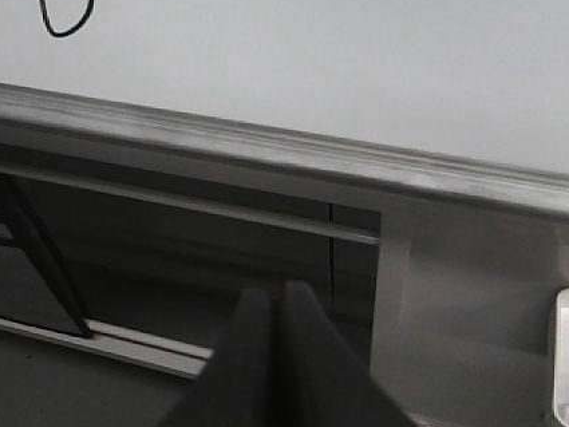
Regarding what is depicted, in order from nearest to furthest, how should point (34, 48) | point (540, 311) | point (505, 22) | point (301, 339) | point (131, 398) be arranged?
point (301, 339)
point (505, 22)
point (34, 48)
point (540, 311)
point (131, 398)

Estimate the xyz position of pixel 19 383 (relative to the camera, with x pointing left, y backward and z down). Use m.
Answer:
(0.455, -1.157, 0.289)

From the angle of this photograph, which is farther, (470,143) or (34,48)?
(34,48)

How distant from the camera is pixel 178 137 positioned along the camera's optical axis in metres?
0.335

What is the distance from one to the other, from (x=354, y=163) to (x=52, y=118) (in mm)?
165

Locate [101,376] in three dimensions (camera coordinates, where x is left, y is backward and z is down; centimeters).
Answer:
(31.4, -115.3, 27.8)

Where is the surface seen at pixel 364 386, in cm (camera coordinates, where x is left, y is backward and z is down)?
(-1.0, -8.5, 2.2)

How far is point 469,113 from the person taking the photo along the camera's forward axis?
0.295 meters

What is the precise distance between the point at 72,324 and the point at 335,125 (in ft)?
1.544

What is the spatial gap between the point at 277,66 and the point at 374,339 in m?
0.281

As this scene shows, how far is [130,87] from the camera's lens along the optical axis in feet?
1.103

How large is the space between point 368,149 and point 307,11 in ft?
0.235

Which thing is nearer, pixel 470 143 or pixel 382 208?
pixel 470 143

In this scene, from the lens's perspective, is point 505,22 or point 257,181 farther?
point 257,181

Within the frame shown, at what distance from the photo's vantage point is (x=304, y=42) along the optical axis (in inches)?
11.86

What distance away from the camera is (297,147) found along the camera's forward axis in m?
0.322

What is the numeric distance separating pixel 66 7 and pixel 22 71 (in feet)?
0.154

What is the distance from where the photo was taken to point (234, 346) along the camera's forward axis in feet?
0.307

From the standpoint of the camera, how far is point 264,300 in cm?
10.8

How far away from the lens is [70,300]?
65.0cm

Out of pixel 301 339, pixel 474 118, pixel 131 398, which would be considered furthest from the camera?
pixel 131 398

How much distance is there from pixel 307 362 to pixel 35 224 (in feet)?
1.696

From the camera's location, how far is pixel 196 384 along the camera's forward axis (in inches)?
3.34
